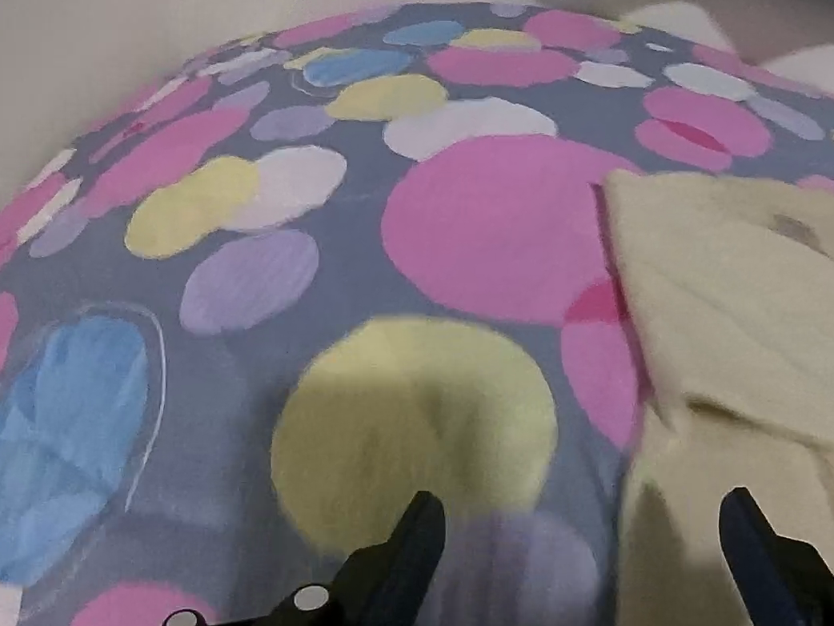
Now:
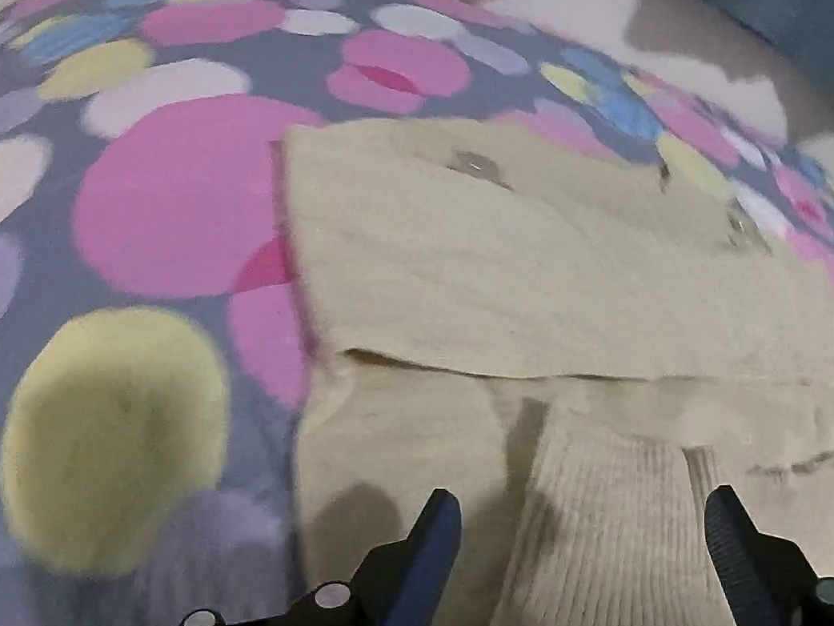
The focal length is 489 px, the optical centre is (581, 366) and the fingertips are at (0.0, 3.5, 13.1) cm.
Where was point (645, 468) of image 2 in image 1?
out of view
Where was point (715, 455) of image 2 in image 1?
out of view
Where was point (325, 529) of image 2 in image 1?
[645, 576]
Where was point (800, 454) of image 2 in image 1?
out of view
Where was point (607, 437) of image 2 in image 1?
out of view
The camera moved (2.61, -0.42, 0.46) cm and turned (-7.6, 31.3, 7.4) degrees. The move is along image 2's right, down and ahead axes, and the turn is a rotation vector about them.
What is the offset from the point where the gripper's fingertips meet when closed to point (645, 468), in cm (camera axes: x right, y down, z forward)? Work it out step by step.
Same point in image 1: out of view, so can't triangulate
Depth by eye: about 18.2 cm
Right of the camera = (x - centre x) * depth / focal length = (645 - 581) * 18.2 / 489 = 2.4 cm
Down from the camera = (y - centre y) * depth / focal length = (468 - 366) * 18.2 / 489 = 3.8 cm
Offset = (right, down, depth) - fingertips = (2.4, 3.8, 18.2) - (0.0, 3.5, 13.1) = (2.4, 0.3, 5.1) cm
Between the fingers? no
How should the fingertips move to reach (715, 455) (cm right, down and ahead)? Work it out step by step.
Same point in image 1: out of view, so can't triangulate
Depth by eye: about 20.6 cm
Right of the camera: about 5.9 cm
Down from the camera: about 3.9 cm
Offset = (right, down, depth) - fingertips = (5.9, 3.9, 20.6) - (0.0, 3.5, 13.1) = (5.9, 0.4, 7.5) cm
Between the fingers? no
